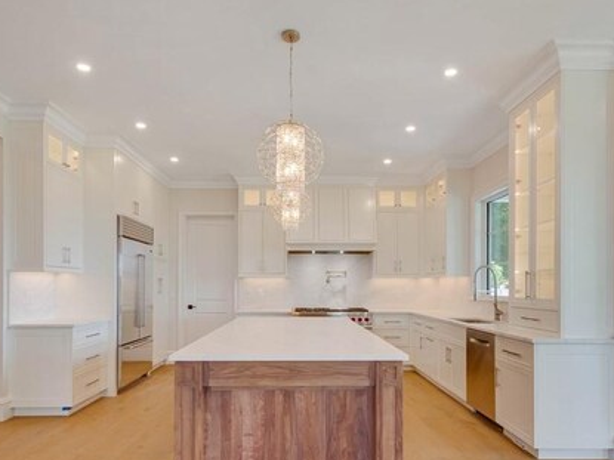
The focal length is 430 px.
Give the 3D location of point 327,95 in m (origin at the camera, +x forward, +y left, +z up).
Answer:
(3.79, -0.18, 1.14)

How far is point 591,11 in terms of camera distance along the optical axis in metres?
2.70

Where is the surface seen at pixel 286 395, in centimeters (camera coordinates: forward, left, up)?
(233, 12, -94)

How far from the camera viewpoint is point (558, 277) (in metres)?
3.02

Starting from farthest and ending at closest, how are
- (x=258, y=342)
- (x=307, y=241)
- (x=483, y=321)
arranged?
1. (x=307, y=241)
2. (x=483, y=321)
3. (x=258, y=342)

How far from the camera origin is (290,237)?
245 inches

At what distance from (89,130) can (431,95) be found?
11.6 ft

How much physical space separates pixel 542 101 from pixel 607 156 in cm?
65

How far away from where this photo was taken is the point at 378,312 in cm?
599

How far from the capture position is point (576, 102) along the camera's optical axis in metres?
3.13

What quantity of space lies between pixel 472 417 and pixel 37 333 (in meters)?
4.17

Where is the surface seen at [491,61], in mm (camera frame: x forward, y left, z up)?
(3256, -1365, 1230)

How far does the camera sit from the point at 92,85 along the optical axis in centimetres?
366

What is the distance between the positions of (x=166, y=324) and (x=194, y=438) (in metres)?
4.34

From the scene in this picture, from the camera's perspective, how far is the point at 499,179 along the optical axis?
4998mm

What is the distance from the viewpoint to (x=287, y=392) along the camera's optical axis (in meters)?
2.33

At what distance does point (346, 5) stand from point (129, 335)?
166 inches

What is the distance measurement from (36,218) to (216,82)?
2.15 metres

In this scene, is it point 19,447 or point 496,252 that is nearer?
point 19,447

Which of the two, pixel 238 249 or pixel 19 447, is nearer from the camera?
pixel 19 447

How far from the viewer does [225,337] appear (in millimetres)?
2750

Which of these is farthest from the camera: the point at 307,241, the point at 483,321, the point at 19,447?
the point at 307,241

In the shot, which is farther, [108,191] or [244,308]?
[244,308]
